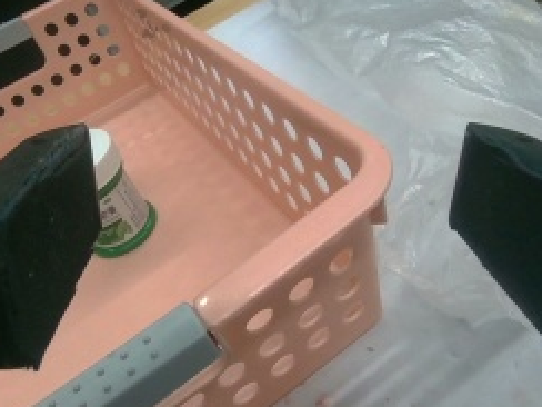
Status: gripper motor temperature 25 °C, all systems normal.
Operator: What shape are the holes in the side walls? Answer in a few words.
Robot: Round or oval
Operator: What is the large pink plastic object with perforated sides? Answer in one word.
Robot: Basket
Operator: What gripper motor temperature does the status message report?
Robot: The gripper motor temperature is 25 °C.
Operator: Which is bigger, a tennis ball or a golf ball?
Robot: A tennis ball is bigger than a golf ball.
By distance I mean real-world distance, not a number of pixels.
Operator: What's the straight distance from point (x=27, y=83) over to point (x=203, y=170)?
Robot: Point (x=27, y=83) and point (x=203, y=170) are 15.1 centimeters apart.
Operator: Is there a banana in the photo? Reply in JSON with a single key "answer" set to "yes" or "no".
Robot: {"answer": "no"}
